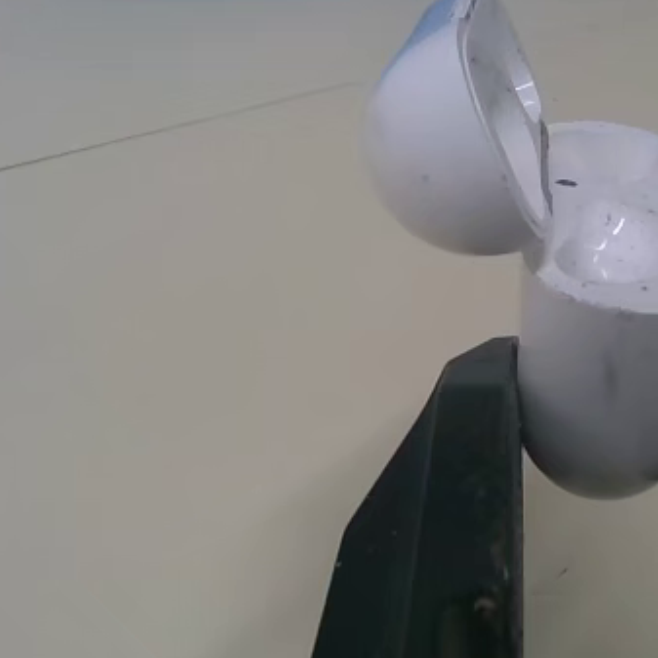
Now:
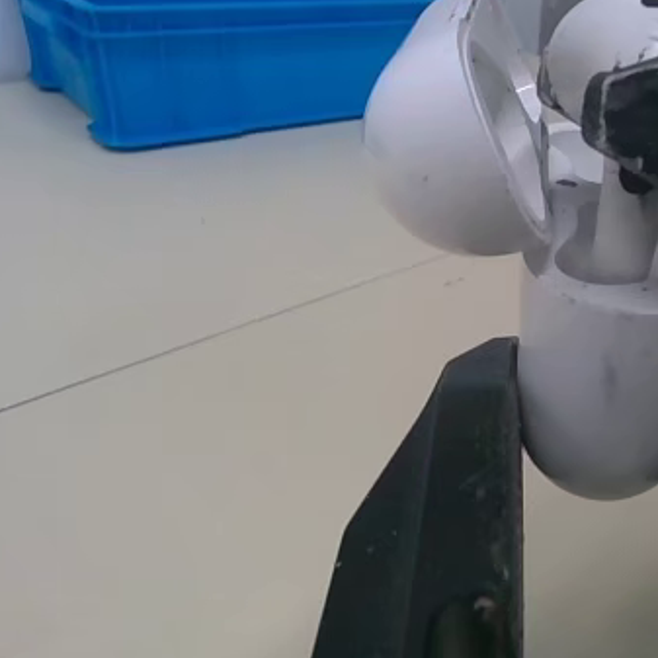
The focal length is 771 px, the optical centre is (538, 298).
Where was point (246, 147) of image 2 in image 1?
out of view
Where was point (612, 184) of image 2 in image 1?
moved
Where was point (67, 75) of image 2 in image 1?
out of view
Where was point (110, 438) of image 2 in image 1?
[110, 196]
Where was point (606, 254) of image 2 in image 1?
moved
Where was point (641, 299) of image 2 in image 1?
moved
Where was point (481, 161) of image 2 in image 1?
moved
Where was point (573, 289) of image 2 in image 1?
moved
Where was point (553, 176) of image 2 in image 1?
moved
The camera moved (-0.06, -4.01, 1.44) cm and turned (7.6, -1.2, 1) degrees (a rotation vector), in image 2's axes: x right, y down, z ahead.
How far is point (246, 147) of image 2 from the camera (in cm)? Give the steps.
Same point in image 1: out of view, so can't triangulate
Estimated depth ≈ 47.1 cm
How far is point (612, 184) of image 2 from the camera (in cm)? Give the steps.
Same point in image 1: it moved, so can't triangulate
Estimated depth ≈ 6.8 cm
